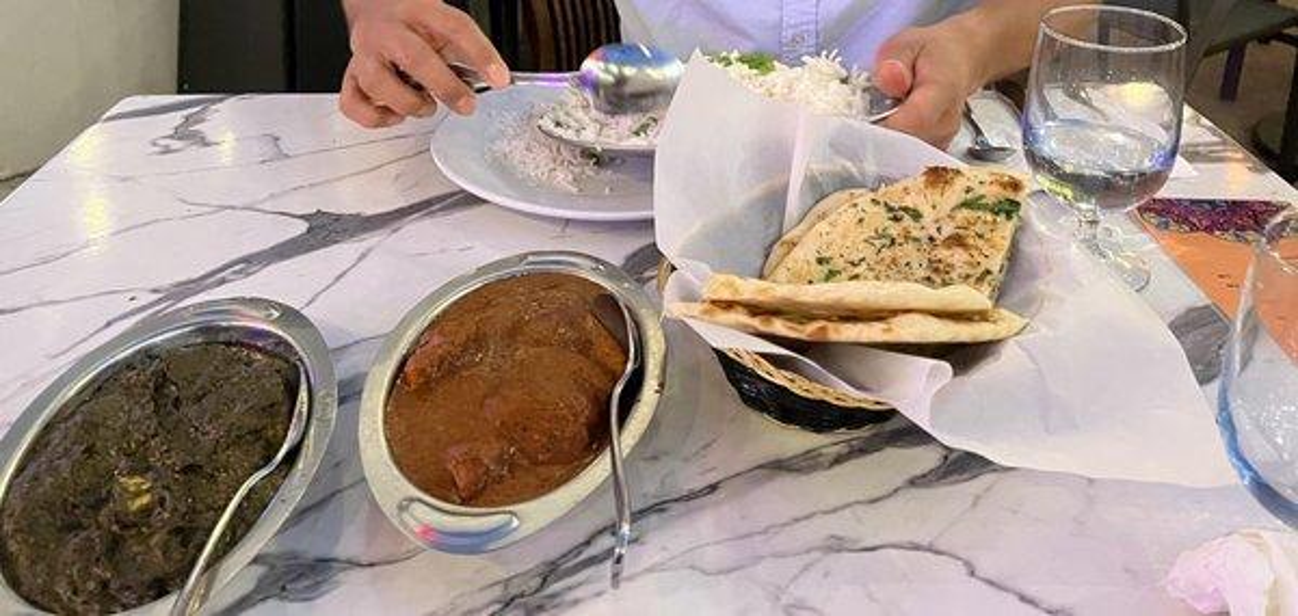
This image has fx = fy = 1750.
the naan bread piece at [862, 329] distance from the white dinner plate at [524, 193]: 15.7 in
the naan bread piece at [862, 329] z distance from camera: 32.9 in
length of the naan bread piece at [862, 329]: 6.7 in
